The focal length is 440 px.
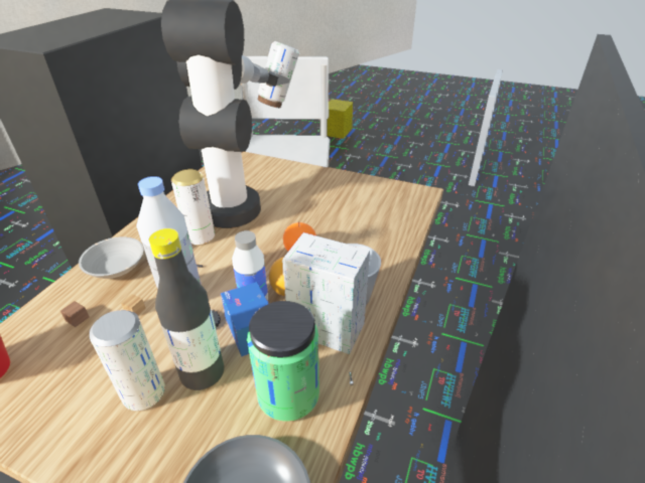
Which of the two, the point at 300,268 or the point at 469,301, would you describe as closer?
the point at 300,268

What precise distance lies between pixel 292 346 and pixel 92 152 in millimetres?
1369

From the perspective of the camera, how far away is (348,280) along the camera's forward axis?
0.535 meters

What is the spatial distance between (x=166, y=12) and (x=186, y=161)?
1398 mm

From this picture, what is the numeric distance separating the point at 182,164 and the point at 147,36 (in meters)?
0.547

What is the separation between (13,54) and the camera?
1.326m

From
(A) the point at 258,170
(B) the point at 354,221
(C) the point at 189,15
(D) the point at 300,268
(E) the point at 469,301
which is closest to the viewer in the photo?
(D) the point at 300,268

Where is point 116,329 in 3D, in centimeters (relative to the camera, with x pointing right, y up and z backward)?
(-22.8, -9.7, -48.4)

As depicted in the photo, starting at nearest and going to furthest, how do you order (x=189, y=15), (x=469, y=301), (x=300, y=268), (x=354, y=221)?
(x=300, y=268) → (x=189, y=15) → (x=354, y=221) → (x=469, y=301)

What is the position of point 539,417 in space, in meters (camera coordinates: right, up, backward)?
(0.242, -0.196, -0.490)

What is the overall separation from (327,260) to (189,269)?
0.231 meters

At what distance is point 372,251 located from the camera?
2.238 ft

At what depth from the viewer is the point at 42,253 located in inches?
88.73

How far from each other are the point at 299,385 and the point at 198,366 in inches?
5.46

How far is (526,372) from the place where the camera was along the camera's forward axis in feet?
2.021

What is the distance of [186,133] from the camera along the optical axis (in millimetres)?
756

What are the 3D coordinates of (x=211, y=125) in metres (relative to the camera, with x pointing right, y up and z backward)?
(-0.188, 0.197, -0.743)

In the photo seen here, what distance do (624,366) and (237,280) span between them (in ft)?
1.623

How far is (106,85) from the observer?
1505mm

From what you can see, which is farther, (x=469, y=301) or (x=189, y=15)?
(x=469, y=301)

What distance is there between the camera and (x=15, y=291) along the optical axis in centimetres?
203.4

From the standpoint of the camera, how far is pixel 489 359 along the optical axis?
1.089m
